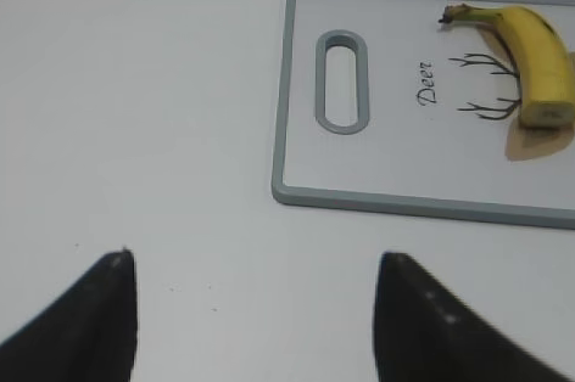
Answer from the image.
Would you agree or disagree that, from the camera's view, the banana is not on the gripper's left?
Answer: agree
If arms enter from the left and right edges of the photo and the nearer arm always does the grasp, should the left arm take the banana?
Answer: no
